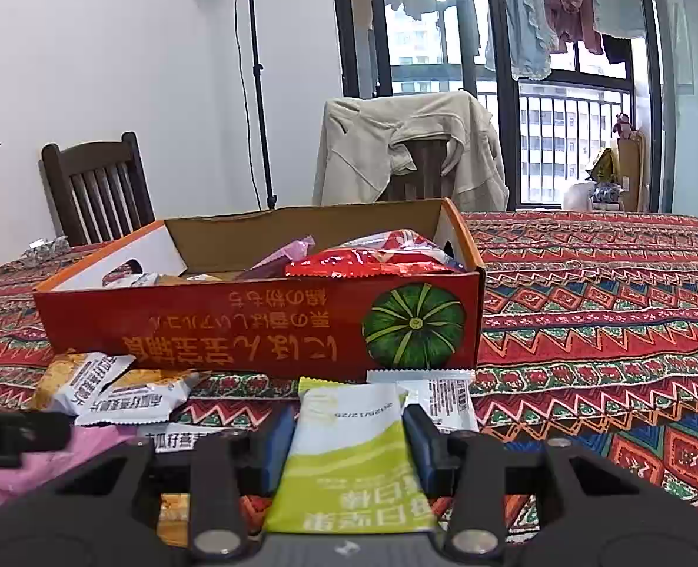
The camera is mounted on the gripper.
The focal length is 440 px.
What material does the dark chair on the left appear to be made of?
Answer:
Dark wood
nearer the camera? the spot at pixel x=594, y=74 or the box at x=259, y=321
Use a full sentence.
Answer:
The spot at pixel x=594, y=74 and the box at x=259, y=321 differ in depth, and the closer of them is the box at x=259, y=321.
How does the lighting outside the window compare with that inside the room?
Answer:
Brighter outside than inside
what is distance between the spot at pixel x=582, y=188 and the green packet at x=348, y=468
Use a full sentence.
Answer:
A straight line from the spot at pixel x=582, y=188 to the green packet at x=348, y=468 would be 153.7 inches long.
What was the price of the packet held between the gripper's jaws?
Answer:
The price of the packet cannot be determined from this photo.
